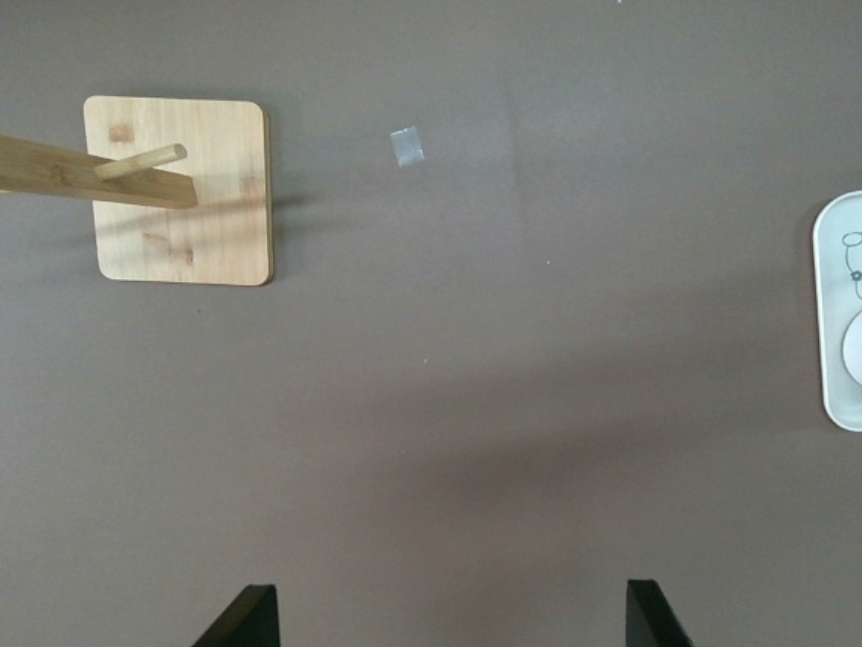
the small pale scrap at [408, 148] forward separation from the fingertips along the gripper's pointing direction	38.0 centimetres
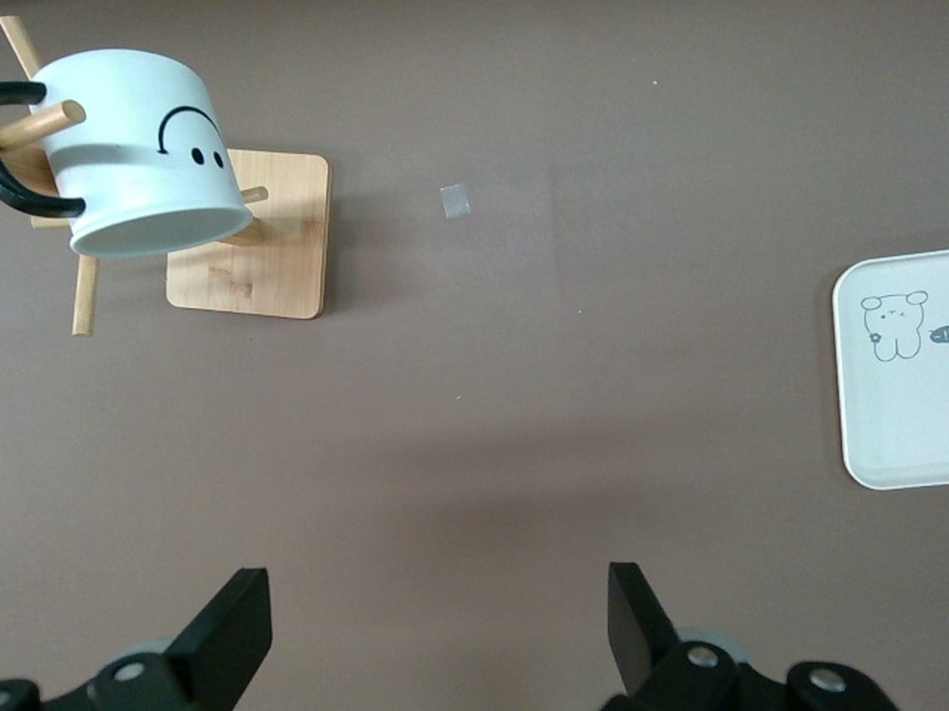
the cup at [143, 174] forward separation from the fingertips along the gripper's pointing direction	13.0 centimetres
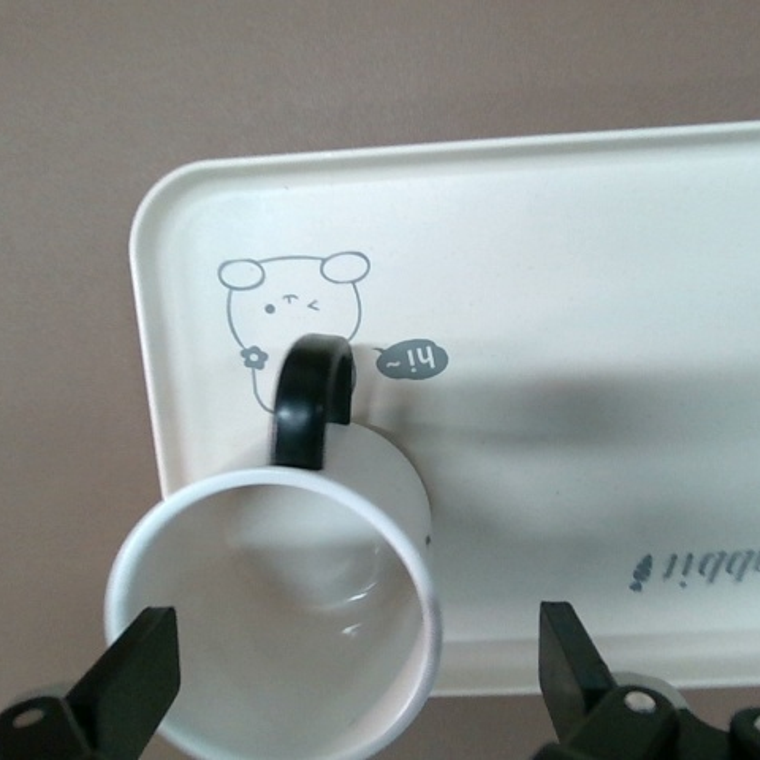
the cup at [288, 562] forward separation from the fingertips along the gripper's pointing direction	8.9 centimetres
